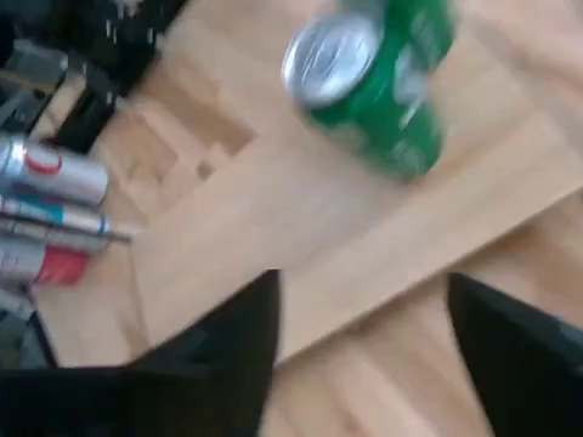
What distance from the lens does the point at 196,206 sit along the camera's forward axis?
413 mm

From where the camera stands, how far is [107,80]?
60.9 cm

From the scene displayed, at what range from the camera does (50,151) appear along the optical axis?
0.529 meters

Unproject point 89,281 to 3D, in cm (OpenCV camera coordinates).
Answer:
(-26.9, 8.4, 56.2)

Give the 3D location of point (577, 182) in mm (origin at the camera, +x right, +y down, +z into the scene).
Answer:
(179, -23, 226)

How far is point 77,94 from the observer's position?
27.71 inches

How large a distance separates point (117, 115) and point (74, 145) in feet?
0.255

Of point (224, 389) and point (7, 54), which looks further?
point (7, 54)

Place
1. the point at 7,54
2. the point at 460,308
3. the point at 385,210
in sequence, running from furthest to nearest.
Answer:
the point at 7,54
the point at 385,210
the point at 460,308

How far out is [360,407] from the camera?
0.314 metres

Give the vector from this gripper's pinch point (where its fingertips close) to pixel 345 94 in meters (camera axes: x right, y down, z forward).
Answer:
(0.003, -0.078, 0.079)

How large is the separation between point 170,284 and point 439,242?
0.269 m

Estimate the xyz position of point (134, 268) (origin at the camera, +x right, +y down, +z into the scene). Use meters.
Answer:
(-0.167, 0.054, 0.445)

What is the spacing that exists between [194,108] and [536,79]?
0.395 m

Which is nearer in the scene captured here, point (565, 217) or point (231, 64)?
point (565, 217)

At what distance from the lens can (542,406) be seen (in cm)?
6.2

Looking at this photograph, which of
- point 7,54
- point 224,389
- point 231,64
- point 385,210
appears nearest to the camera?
point 224,389

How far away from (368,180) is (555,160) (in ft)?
0.432

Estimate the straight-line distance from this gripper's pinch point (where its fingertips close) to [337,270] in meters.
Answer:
0.201

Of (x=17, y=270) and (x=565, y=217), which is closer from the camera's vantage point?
(x=565, y=217)

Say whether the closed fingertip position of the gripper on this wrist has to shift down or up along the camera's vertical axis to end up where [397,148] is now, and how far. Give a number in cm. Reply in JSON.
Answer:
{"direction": "up", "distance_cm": 6.1}

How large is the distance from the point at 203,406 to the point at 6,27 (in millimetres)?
1048

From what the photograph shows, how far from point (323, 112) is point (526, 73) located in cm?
21.3

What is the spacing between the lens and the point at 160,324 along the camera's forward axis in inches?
15.90

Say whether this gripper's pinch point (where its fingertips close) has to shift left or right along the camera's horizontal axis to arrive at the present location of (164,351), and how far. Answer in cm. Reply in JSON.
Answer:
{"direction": "left", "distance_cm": 4.3}

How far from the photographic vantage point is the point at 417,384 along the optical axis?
29.4 centimetres

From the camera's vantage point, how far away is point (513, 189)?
247mm
